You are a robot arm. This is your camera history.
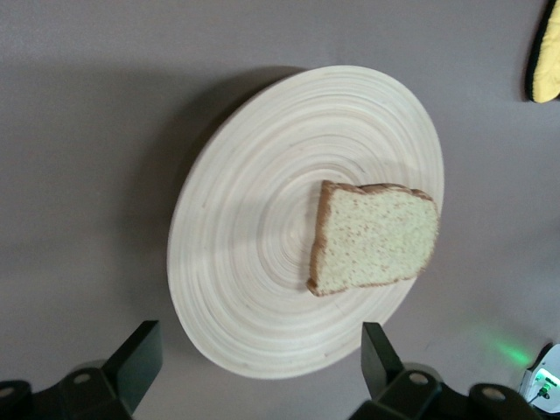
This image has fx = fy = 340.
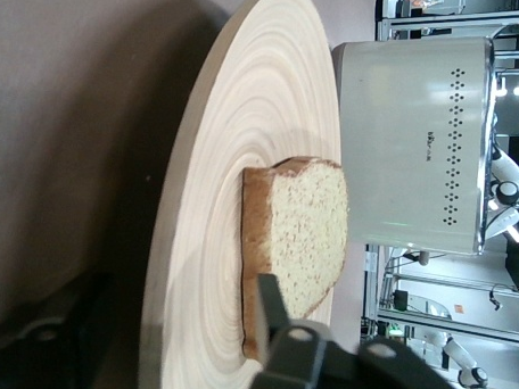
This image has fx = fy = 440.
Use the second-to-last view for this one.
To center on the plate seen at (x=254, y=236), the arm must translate left.
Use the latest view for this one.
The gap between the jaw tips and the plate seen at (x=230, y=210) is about 5 centimeters.
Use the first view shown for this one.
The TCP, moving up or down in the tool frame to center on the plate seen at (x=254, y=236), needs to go 3 centimeters up.
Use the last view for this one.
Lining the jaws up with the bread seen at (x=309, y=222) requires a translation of 7 centimeters right and 1 centimeter up.
